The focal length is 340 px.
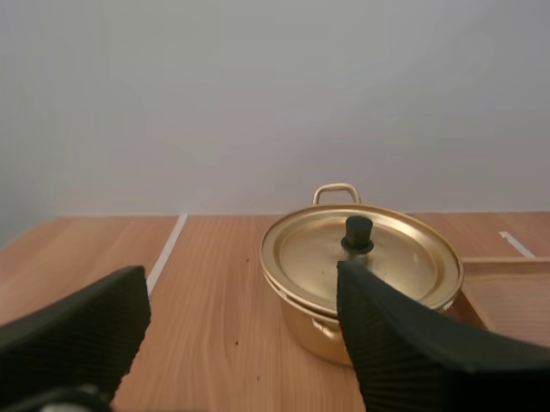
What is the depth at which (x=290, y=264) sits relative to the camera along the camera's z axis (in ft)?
0.925

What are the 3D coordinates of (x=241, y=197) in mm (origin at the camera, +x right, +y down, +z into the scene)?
(-59, -11, 502)

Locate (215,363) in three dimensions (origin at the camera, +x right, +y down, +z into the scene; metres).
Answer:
(-0.055, 0.133, 0.278)

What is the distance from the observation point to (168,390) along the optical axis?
0.256 m

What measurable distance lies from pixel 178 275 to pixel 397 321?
1.139ft

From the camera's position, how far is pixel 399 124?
44.7cm

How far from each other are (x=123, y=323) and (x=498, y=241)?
0.473 m

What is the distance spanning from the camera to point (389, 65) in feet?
1.353

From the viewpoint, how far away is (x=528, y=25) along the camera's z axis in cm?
39.1

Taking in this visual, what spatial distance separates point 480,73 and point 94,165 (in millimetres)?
537

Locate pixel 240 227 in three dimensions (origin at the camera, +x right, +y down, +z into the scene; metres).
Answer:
(-0.059, 0.032, 0.485)

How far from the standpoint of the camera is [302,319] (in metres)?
0.260

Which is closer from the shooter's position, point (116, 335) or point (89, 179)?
point (116, 335)

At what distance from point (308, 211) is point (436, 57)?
0.831ft

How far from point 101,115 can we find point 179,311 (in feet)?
0.955

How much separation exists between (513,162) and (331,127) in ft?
0.881

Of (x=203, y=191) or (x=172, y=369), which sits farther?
(x=203, y=191)

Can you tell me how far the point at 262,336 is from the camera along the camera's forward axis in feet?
0.994

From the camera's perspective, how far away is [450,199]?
19.67 inches

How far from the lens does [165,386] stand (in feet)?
0.847

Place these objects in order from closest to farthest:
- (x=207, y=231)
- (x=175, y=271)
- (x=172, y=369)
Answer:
(x=172, y=369) → (x=175, y=271) → (x=207, y=231)

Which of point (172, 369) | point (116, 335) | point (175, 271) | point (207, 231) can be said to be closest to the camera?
point (116, 335)
